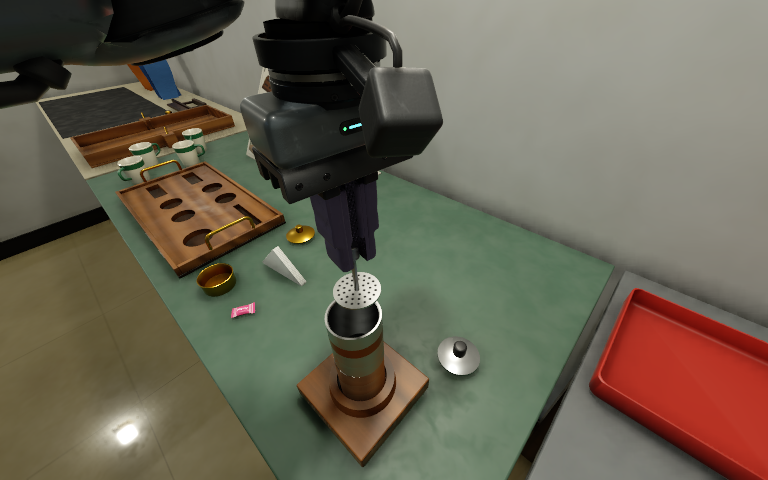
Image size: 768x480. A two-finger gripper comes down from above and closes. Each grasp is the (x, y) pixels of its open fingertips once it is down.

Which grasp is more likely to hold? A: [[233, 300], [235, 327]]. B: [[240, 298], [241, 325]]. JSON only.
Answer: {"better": "B", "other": "slips"}

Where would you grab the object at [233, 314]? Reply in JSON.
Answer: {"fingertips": [[226, 321], [262, 303]]}

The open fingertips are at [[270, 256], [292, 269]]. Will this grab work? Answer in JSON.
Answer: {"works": false, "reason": "slips"}

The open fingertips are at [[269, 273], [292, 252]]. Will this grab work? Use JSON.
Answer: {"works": true}

